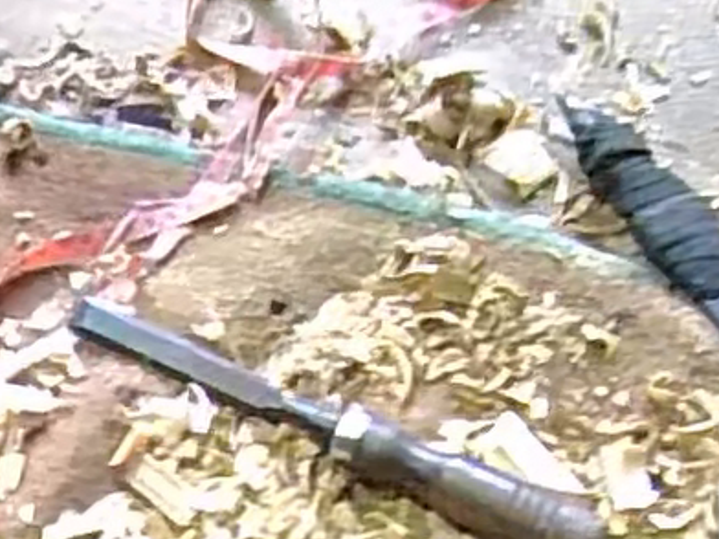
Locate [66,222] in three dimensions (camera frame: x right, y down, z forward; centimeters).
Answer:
(-13.4, -2.2, 54.6)

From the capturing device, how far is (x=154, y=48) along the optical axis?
0.599m

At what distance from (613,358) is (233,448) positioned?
0.523 ft

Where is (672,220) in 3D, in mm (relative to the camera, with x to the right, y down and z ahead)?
(132, -20, 512)

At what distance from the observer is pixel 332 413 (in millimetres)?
487

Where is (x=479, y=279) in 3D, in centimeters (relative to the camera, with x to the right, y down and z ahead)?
(5.1, 0.4, 51.7)

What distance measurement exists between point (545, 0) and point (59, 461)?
328 mm

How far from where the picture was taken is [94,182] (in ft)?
1.825

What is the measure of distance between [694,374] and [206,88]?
0.266 metres

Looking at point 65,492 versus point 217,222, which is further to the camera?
point 217,222

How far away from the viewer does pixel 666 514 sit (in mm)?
463

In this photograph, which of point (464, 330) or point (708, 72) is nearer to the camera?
point (464, 330)

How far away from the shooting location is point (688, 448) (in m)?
0.474

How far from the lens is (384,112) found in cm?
57.6

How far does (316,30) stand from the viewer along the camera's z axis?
0.601m

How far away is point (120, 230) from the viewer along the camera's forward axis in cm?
54.0

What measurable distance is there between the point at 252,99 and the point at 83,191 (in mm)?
93

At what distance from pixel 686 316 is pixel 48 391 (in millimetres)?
269

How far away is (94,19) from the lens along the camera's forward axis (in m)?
0.614

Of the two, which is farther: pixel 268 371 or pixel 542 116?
pixel 542 116

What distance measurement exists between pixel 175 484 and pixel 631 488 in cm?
18.0
